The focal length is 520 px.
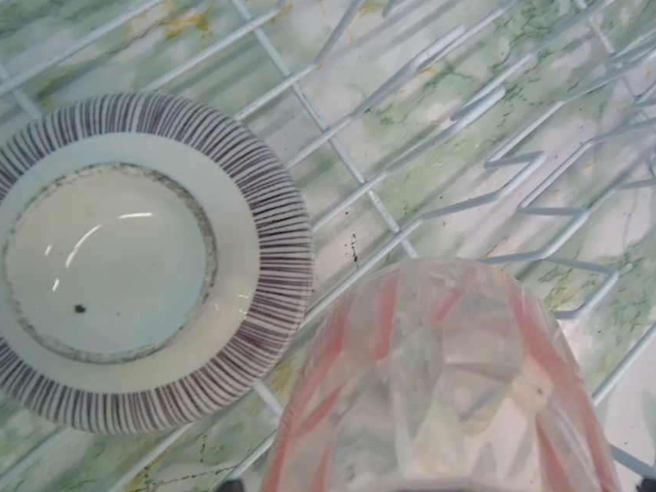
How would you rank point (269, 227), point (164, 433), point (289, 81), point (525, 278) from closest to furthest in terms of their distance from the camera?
point (269, 227)
point (289, 81)
point (164, 433)
point (525, 278)

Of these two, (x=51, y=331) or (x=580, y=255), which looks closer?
(x=51, y=331)

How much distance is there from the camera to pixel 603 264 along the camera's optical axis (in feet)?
0.871

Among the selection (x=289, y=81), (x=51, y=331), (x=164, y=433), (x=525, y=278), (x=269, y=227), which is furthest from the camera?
(x=525, y=278)

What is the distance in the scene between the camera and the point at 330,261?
245 mm

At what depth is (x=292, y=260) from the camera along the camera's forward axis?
183mm

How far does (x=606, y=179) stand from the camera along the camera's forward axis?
10.47 inches

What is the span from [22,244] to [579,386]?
13.7 centimetres

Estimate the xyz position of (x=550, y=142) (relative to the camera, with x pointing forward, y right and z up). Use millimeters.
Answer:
(262, 121, 52)

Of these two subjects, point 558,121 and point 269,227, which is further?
point 558,121

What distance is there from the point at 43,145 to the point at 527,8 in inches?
8.98

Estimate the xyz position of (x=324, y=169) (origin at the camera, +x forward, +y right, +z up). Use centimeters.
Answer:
(24.6, 0.1, 3.4)

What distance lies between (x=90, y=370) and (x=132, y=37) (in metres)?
0.136

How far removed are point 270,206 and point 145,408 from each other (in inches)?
2.64

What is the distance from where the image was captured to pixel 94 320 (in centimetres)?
15.3

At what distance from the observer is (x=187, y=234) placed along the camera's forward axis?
154 millimetres

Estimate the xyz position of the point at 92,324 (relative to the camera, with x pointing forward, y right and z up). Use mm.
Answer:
(153, -59, -18)

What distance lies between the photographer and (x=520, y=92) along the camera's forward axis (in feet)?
0.850

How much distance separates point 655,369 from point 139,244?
269 millimetres

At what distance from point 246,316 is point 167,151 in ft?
0.171

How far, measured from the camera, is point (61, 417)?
17.8 cm

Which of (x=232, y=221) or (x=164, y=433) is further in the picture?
(x=164, y=433)

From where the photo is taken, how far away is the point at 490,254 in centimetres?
25.6
